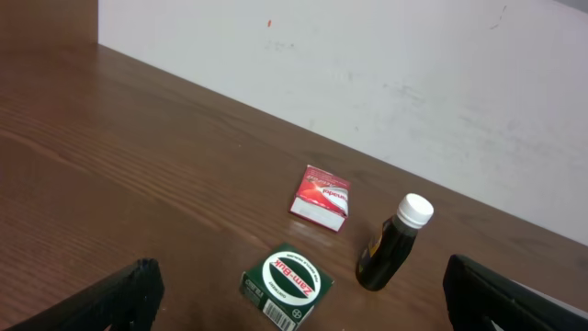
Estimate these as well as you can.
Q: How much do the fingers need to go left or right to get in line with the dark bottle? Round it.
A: Right: 9 cm.
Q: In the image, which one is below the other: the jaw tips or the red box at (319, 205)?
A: The jaw tips.
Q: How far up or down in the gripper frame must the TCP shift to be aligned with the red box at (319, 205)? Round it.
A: Down: 13 cm.
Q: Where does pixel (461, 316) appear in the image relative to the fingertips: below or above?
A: Below.
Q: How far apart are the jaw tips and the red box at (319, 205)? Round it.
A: 27 cm.
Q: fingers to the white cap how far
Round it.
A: 21 cm.
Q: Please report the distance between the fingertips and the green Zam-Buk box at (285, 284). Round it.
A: 18 cm.
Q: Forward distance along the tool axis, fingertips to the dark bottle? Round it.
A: 16 cm.
